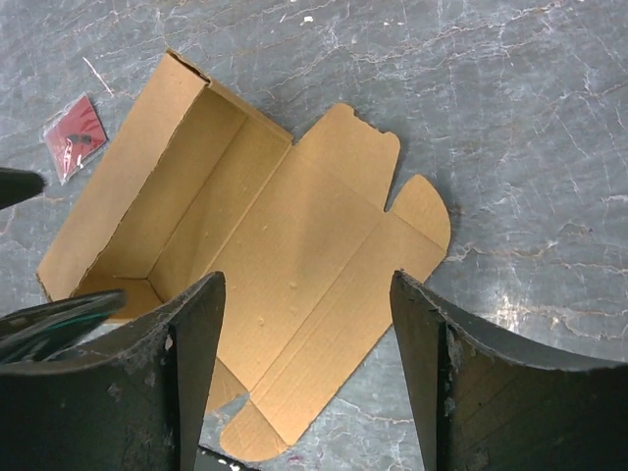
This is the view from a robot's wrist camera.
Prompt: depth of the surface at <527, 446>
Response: 0.062 meters

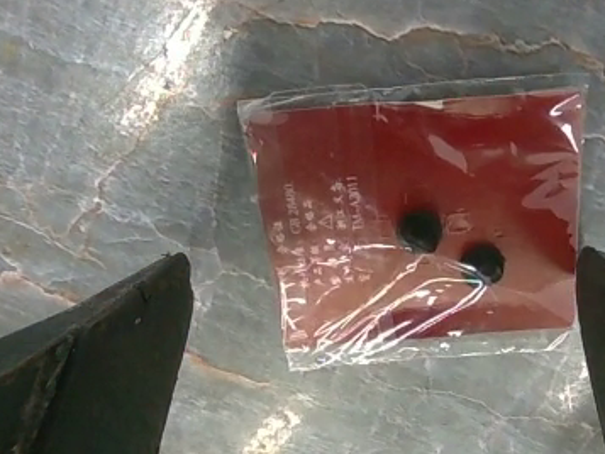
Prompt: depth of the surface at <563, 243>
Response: 0.145 meters

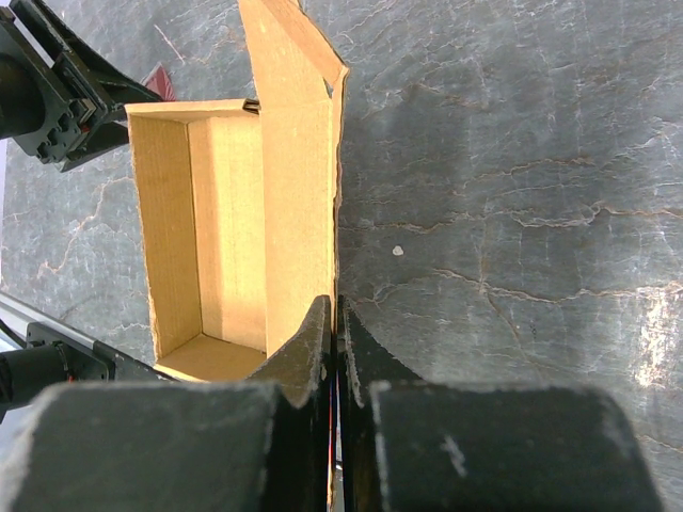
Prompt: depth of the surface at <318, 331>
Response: 0.109 meters

